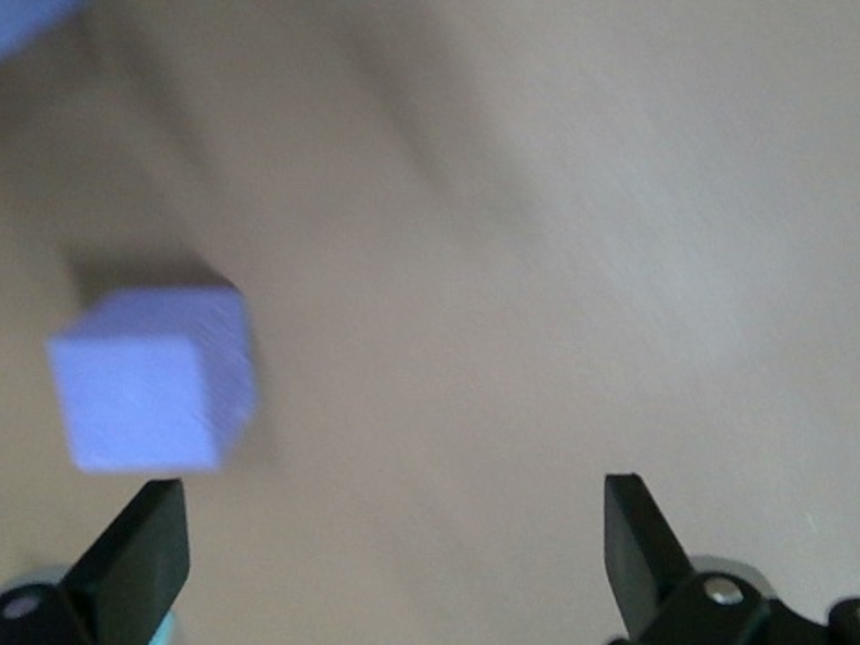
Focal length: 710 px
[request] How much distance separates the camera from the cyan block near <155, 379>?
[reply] 11.1 inches
